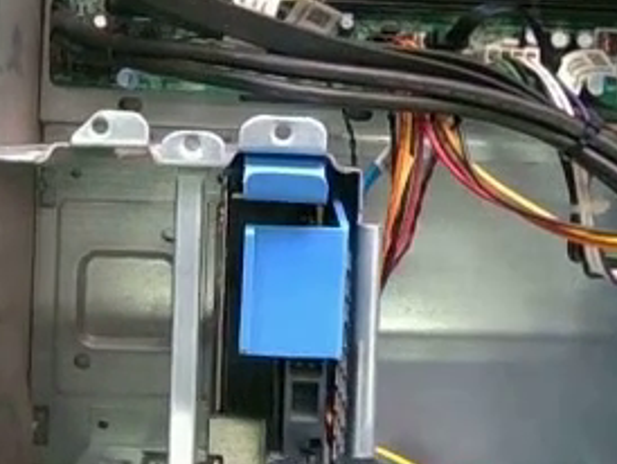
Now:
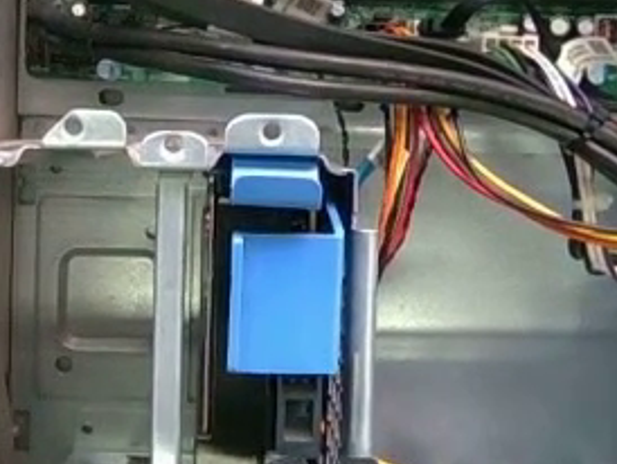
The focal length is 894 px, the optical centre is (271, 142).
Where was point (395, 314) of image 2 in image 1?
[401, 316]
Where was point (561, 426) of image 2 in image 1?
[563, 427]
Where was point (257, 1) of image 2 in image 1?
[270, 13]
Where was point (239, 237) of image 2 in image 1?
[251, 229]
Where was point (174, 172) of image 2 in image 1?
[192, 169]
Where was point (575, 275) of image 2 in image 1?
[576, 281]
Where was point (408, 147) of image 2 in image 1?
[413, 152]
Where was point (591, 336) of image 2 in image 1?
[592, 340]
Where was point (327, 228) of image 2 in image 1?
[333, 222]
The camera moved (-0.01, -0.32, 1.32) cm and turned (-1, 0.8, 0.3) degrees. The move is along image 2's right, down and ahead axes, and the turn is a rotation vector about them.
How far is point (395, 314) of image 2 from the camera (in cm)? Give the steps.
Match in image 1: (401, 316)
Lens distortion: small
With the camera's turn undone = (401, 316) rotated by (1, -0.8, -0.3) degrees = (389, 299)
Disparity in y = 299 - 314 = -15 px
Pixels from centre = 299 - 142 = 157 px
Depth = (focal length * move down - pixels from centre * move ahead) / disparity = (894 * (-0.32) - 157 * 1.32) / (-15) = (-286.08 - 207.24) / (-15) = -493.32 / (-15) = 32.9 cm
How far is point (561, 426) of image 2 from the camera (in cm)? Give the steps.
Match in image 1: (563, 427)
Lens distortion: small
With the camera's turn undone = (563, 427) rotated by (1, -0.8, -0.3) degrees = (549, 407)
Disparity in y = 407 - 426 = -19 px
Pixels from centre = 407 - 142 = 265 px
Depth = (focal length * move down - pixels from centre * move ahead) / disparity = (894 * (-0.32) - 265 * 1.32) / (-19) = (-286.08 - 349.8) / (-19) = -635.88 / (-19) = 33.5 cm
